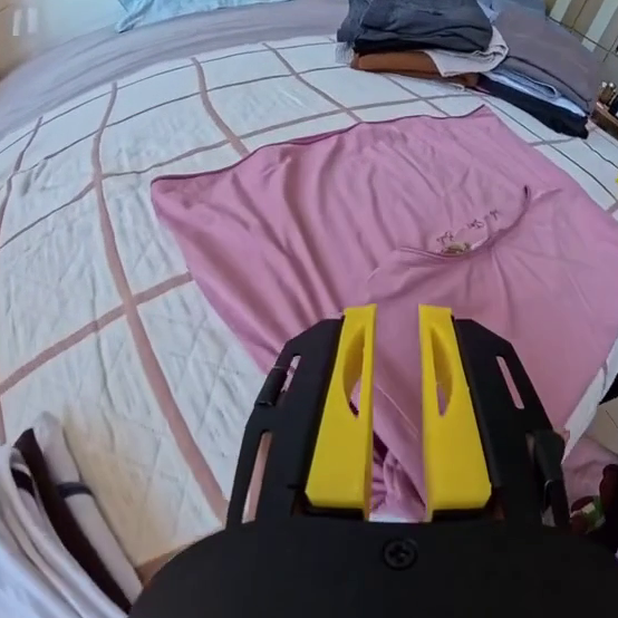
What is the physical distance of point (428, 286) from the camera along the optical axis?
0.909 ft

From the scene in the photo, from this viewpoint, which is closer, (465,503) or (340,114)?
(465,503)

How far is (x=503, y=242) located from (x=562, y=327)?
0.410 ft

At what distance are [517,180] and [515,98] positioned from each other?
40.3 centimetres

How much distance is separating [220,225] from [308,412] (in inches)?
11.34

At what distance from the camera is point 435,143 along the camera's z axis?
0.429m

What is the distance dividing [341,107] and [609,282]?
0.511 m

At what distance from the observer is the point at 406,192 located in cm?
35.9

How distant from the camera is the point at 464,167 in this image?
397 millimetres

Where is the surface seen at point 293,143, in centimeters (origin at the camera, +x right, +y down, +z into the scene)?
(-3.0, -22.9, 40.8)

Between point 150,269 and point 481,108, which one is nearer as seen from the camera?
point 150,269

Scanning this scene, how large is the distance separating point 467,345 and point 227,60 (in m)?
0.836

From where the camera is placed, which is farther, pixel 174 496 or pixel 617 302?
pixel 617 302

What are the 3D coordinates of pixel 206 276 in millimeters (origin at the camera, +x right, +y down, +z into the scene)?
(-98, -31, 295)

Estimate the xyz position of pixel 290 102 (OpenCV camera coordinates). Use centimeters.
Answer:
(-4.9, -35.6, 48.2)

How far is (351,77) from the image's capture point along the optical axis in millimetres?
559

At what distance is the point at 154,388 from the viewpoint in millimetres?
240

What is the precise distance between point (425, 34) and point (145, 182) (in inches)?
24.74

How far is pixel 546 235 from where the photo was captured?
1.087 ft

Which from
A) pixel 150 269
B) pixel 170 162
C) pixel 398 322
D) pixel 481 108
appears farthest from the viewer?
pixel 481 108

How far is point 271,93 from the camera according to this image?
1.650 ft

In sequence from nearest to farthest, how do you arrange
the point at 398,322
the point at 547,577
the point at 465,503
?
1. the point at 547,577
2. the point at 465,503
3. the point at 398,322

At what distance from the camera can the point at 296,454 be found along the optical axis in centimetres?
7.1
